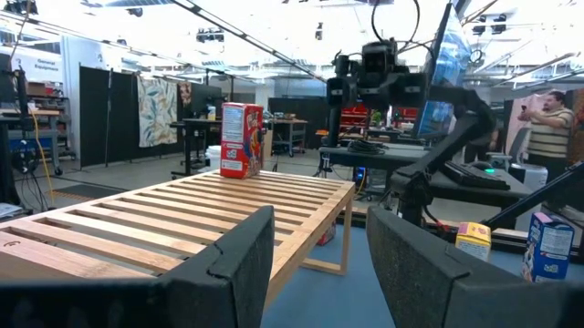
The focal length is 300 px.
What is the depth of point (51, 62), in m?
3.97
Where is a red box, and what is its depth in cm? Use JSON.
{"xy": [242, 114], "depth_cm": 45.6}
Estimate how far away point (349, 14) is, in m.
4.24
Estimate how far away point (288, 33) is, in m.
4.42
